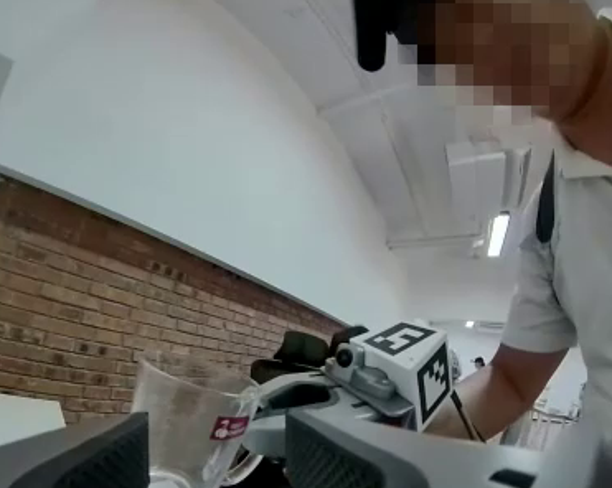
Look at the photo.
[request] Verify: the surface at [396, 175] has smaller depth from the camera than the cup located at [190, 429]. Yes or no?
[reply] No.
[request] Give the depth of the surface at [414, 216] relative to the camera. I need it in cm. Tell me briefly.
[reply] The z-distance from the camera to the surface at [414, 216] is 364.0 centimetres.
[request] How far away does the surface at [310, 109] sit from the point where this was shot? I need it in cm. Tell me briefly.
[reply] From the lens, the surface at [310, 109] is about 213.2 centimetres away.
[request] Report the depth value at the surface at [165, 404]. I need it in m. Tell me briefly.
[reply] Measured from the camera, the surface at [165, 404] is 0.091 metres away.
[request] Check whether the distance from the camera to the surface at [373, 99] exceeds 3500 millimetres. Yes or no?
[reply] No.
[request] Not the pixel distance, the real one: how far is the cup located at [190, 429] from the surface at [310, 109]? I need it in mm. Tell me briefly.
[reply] distance from the cup located at [190, 429] to the surface at [310, 109] is roughly 2385 millimetres
